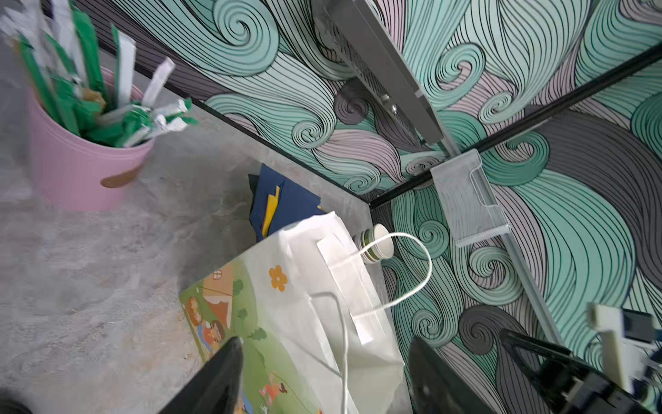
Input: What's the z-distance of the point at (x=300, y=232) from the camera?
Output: 256 millimetres
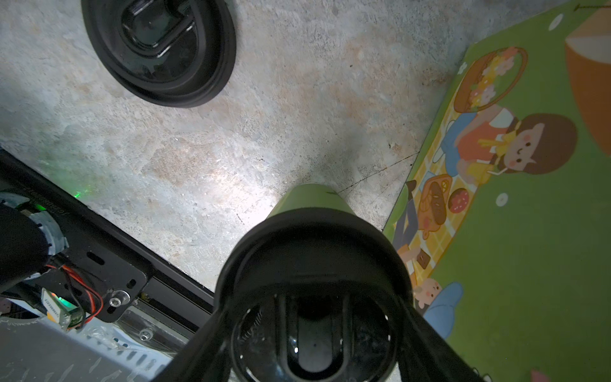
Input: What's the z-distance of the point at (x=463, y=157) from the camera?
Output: 138 millimetres
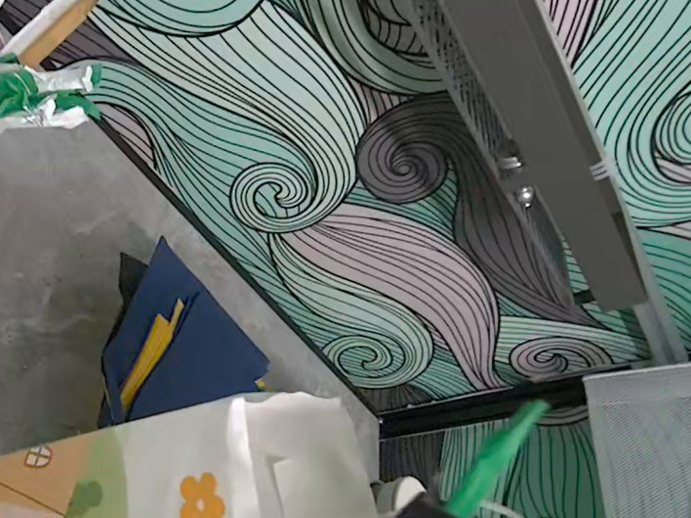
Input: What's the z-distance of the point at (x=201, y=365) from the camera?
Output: 603 millimetres
